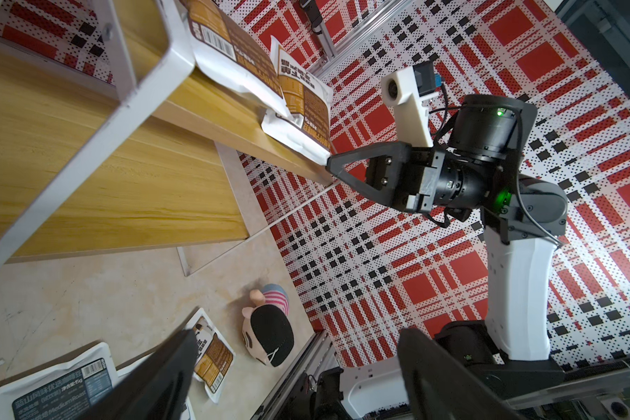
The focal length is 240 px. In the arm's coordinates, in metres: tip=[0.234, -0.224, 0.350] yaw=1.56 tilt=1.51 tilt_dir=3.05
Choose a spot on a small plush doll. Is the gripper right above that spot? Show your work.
Small plush doll: at (266, 327)
Where the gripper would land: below the image
Gap right in the image ≈ 0.241 m
Gap up in the image ≈ 0.225 m
Image right, in the arm's axes = (cos(yaw), sin(yaw)) = (cos(1.56), sin(1.56)) = (0.011, 1.000)
Image up, in the arm's axes = (-sin(yaw), cos(yaw)) = (-1.000, 0.011)
Move = gap right × image right + gap up × image up = 0.241 × (0.011, 1.000) + 0.225 × (-1.000, 0.011) = (-0.222, 0.243) m
Goal = tip + move = (0.234, -0.224) + (-0.222, 0.243) = (0.012, 0.019) m
Length of the move = √((-0.222)² + 0.243²) = 0.329 m
Lined up (within 0.02 m)? 0.329 ≥ 0.02, so no
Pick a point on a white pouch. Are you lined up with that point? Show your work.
White pouch: at (304, 133)
Where the gripper would land: below the image
Gap right in the image ≈ -0.019 m
Gap up in the image ≈ 0.171 m
Image right, in the arm's axes = (cos(yaw), sin(yaw)) = (cos(1.56), sin(1.56)) = (0.011, 1.000)
Image up, in the arm's axes = (-sin(yaw), cos(yaw)) = (-1.000, 0.011)
Move = gap right × image right + gap up × image up = -0.019 × (0.011, 1.000) + 0.171 × (-1.000, 0.011) = (-0.171, -0.017) m
Goal = tip + move = (0.234, -0.224) + (-0.171, -0.017) = (0.063, -0.241) m
Length of the move = √((-0.171)² + (-0.017)²) = 0.172 m
Lined up (within 0.02 m)? 0.172 ≥ 0.02, so no
